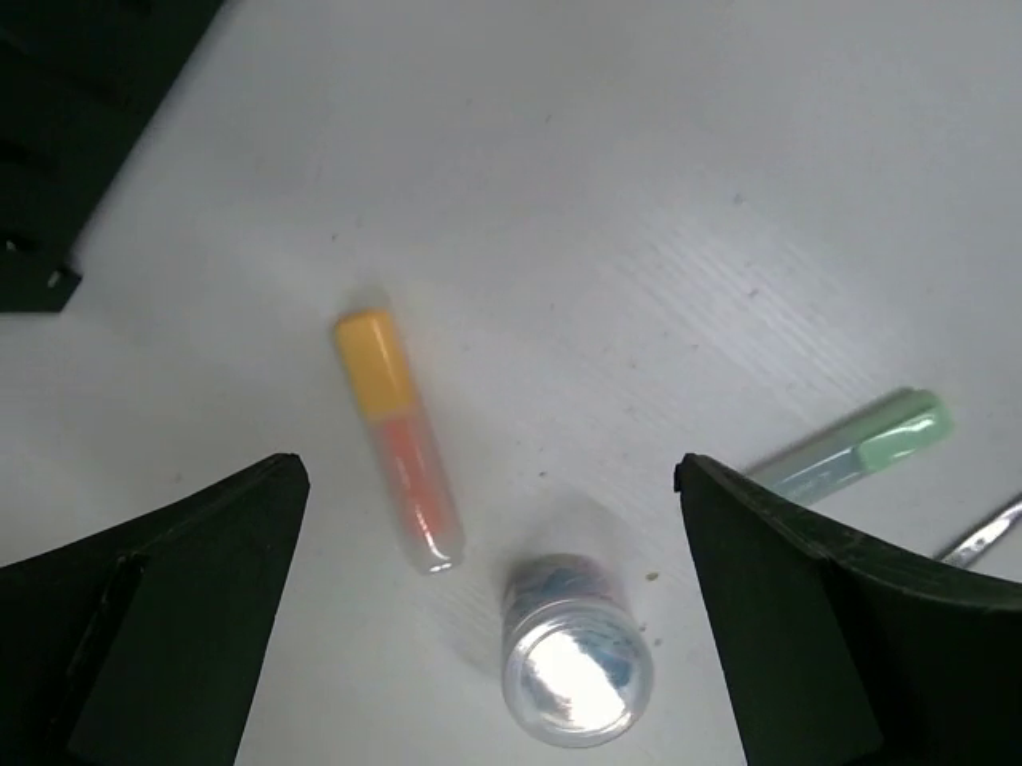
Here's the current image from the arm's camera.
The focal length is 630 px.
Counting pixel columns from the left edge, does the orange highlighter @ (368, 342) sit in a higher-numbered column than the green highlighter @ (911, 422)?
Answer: no
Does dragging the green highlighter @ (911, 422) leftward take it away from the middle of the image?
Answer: no
